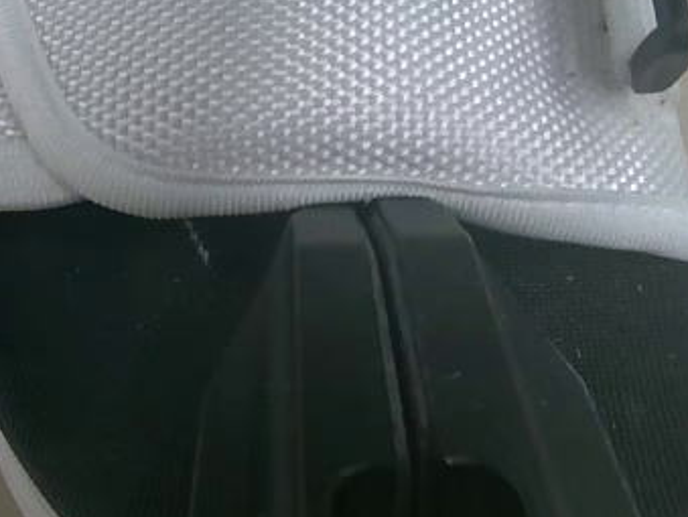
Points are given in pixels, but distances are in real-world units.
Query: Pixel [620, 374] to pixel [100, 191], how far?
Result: approx. 6.8 centimetres
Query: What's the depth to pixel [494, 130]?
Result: approx. 10.0 centimetres
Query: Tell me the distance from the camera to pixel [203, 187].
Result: approx. 9.5 centimetres
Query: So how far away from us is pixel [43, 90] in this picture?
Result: approx. 9.9 centimetres
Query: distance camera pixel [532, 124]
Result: approx. 10.2 centimetres
